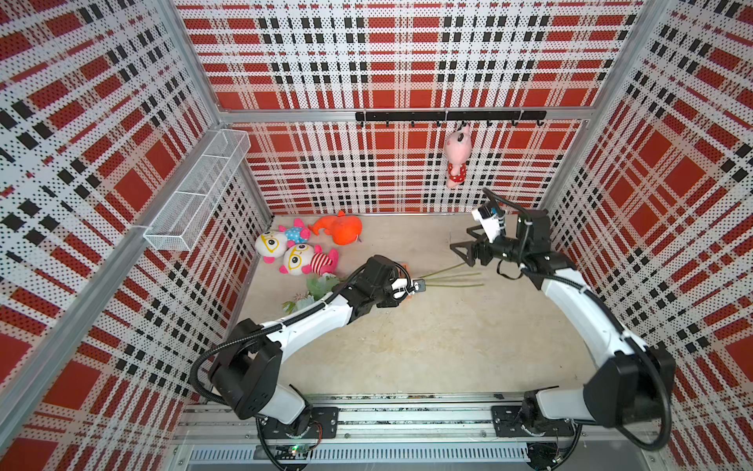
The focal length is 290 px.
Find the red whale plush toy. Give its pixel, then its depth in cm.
(344, 229), 109.8 cm
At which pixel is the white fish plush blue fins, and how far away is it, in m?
(270, 243), 1.046 m
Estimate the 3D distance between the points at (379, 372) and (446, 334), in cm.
24.1
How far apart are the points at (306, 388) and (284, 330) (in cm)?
43.3
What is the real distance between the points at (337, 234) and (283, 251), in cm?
20.3
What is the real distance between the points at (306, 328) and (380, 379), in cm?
41.5
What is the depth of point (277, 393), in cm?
52.8
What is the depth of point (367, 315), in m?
0.94
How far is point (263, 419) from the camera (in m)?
0.75
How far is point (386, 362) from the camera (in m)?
0.85
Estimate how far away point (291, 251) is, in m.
1.02
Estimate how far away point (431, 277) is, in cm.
85.4
